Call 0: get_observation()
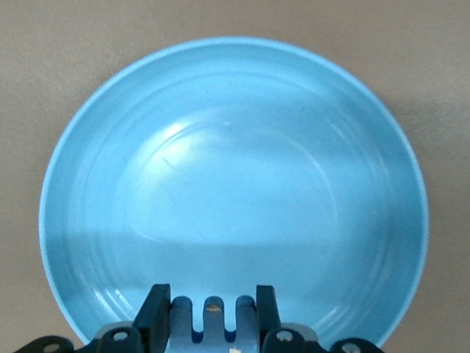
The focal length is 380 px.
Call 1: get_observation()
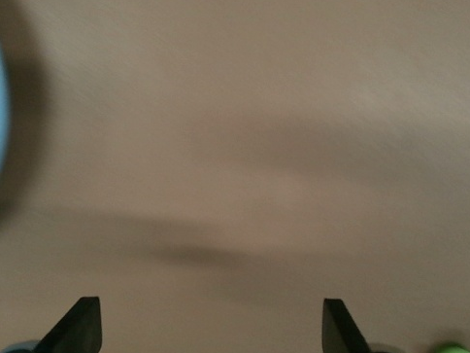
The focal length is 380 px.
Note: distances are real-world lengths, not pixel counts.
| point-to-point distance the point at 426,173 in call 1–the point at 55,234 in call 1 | 22.2 cm |
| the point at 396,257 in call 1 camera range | 23.3 cm |
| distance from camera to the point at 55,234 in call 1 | 22.0 cm |
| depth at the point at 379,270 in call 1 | 23.5 cm |
